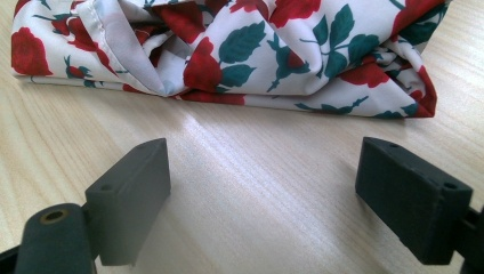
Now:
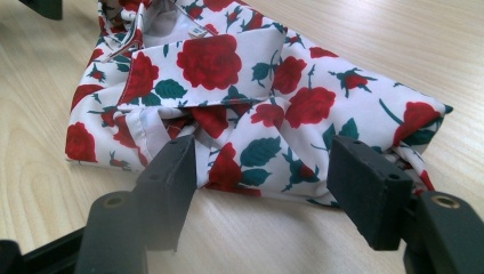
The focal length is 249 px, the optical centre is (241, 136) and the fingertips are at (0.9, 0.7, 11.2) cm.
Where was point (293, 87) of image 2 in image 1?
out of view
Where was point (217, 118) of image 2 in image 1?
[191, 21]
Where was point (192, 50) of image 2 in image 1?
out of view
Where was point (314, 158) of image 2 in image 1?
[304, 52]
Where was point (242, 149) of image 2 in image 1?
[220, 42]
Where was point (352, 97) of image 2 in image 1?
out of view
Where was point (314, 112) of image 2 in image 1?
[303, 5]
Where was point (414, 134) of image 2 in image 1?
[414, 26]
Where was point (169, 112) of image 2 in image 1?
[133, 8]
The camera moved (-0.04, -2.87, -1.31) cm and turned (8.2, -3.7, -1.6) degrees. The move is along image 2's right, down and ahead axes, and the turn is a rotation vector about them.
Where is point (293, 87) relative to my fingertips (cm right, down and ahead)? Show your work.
Match in image 1: out of view, so can't triangulate
Depth ≈ 13.9 cm
Right of the camera = (x - centre x) · depth / focal length = (293 - 241) · 13.9 / 249 = 2.9 cm
Down from the camera = (y - centre y) · depth / focal length = (87 - 136) · 13.9 / 249 = -2.7 cm
From the fingertips = (right, down, depth) - fingertips = (2.9, -2.7, 13.9) - (0.9, 0.7, 11.2) = (2.0, -3.4, 2.7) cm
Would the fingertips close on that exact spot? no
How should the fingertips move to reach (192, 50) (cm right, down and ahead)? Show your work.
Match in image 1: out of view, so can't triangulate
Depth ≈ 13.1 cm
Right of the camera = (x - centre x) · depth / focal length = (192 - 241) · 13.1 / 249 = -2.6 cm
Down from the camera = (y - centre y) · depth / focal length = (50 - 136) · 13.1 / 249 = -4.5 cm
From the fingertips = (right, down, depth) - fingertips = (-2.6, -4.5, 13.1) - (0.9, 0.7, 11.2) = (-3.5, -5.2, 1.9) cm
Would the fingertips close on that exact spot? no
